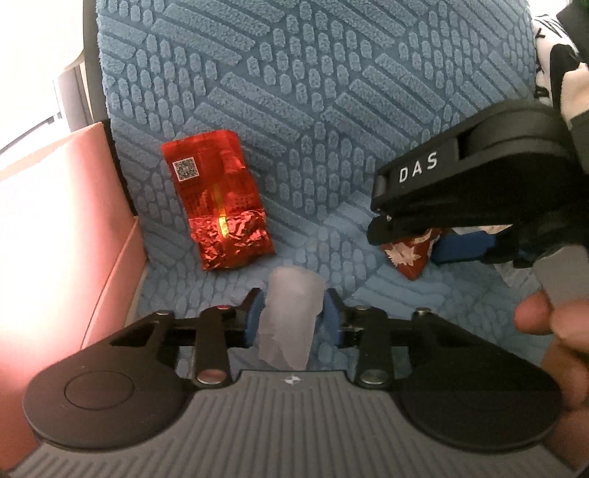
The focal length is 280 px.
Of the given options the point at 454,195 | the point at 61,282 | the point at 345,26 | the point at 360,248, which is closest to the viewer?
the point at 454,195

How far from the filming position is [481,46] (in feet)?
0.435

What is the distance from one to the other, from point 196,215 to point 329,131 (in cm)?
10.5

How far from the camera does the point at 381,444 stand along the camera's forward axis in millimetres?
39

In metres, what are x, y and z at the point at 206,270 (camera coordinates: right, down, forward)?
(-0.061, 0.028, 0.187)

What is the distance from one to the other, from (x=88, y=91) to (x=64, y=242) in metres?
0.122

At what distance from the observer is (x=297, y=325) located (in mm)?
137

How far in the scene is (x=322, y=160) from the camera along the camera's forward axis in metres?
0.176

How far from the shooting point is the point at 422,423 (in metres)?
0.041

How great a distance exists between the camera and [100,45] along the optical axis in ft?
0.387

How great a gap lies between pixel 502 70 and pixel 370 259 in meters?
0.189

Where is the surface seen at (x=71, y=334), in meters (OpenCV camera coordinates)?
(-0.115, 0.054, 0.101)

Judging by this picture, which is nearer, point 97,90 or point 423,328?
point 423,328

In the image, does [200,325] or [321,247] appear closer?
[200,325]

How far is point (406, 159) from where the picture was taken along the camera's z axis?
0.305 ft

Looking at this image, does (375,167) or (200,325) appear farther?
(375,167)

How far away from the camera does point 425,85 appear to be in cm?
15.2

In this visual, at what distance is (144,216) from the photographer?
187 mm

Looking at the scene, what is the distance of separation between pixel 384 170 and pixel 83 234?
0.163m

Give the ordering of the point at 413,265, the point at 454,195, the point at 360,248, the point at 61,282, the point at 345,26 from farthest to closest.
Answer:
the point at 360,248, the point at 413,265, the point at 345,26, the point at 61,282, the point at 454,195

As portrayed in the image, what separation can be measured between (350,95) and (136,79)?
5.43 inches

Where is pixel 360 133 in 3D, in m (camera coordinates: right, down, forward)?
(0.044, -0.063, 0.169)

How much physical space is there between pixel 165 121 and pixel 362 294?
16.8cm
